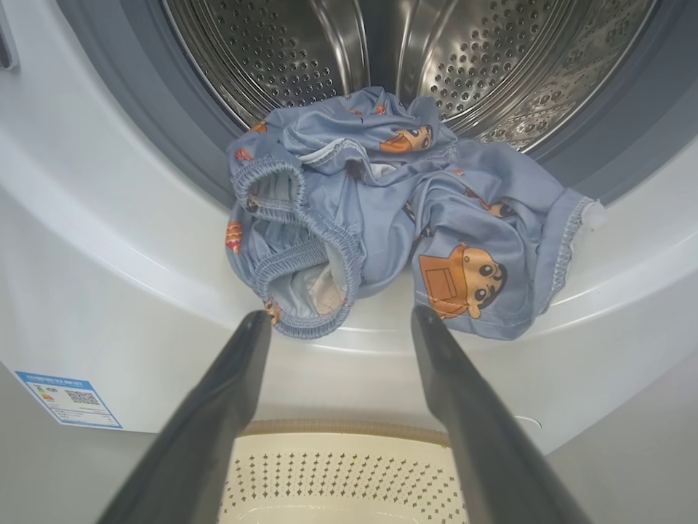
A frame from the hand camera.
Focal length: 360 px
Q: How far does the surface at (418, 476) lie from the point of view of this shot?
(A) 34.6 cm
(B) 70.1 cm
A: A
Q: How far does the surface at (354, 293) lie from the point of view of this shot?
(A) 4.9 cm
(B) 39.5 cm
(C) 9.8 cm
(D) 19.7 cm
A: D
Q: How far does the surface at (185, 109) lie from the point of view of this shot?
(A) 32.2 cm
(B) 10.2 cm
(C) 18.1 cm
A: C
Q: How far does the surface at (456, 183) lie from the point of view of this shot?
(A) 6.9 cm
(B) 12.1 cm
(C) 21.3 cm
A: C
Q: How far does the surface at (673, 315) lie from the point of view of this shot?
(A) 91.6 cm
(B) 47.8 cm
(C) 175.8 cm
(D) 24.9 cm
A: D
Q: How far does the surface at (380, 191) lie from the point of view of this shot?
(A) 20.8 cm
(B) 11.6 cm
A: A
